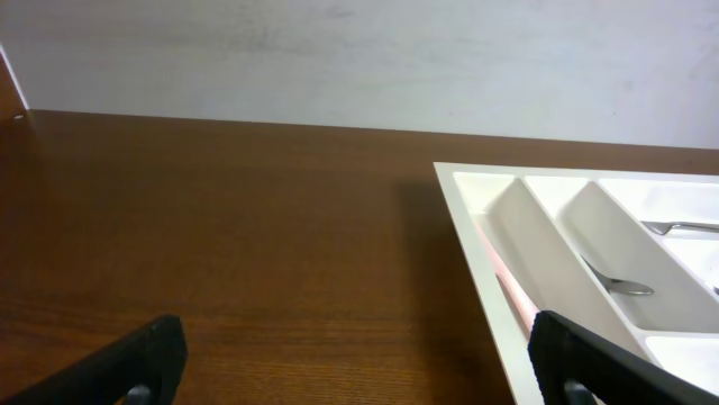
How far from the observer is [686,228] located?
40.7cm

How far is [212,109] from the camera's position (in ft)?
1.923

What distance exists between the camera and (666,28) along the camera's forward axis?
0.512 meters

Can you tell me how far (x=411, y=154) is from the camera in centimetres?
53.2

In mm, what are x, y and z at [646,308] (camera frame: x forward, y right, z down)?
(304, 241, 89)

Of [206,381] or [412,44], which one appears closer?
[206,381]

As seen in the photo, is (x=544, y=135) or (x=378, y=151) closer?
(x=378, y=151)

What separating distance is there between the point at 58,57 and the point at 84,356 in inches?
20.43

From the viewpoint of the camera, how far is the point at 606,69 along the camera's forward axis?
543 millimetres

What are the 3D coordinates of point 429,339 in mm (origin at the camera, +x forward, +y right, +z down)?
(275, 52, 103)

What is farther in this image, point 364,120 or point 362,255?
point 364,120

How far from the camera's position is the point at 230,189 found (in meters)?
0.430

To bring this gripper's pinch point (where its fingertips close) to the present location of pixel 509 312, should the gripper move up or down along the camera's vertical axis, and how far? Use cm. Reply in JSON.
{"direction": "down", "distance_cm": 3.7}

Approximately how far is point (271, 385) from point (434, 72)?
0.476 meters

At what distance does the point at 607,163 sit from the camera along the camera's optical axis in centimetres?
54.2

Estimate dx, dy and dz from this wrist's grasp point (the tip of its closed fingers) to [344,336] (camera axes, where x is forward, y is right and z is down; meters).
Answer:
(0.178, -0.012, 0.066)

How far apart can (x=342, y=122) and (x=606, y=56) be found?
40.7 centimetres

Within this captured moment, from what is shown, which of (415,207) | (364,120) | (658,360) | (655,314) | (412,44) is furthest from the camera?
(364,120)

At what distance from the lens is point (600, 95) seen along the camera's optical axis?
1.855 feet

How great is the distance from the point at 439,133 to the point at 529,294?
33.8 centimetres

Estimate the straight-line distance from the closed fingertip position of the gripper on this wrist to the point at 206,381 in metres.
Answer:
0.194

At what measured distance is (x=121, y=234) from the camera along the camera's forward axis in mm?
354

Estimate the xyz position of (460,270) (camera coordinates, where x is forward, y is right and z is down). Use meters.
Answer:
(0.338, 0.092, 0.062)

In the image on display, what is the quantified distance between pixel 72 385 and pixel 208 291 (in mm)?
257

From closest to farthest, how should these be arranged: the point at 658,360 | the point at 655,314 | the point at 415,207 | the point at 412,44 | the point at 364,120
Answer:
the point at 658,360
the point at 655,314
the point at 415,207
the point at 412,44
the point at 364,120

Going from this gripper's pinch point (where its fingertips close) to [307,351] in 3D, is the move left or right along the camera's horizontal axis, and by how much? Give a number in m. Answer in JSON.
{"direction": "left", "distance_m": 0.038}

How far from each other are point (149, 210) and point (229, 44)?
283 millimetres
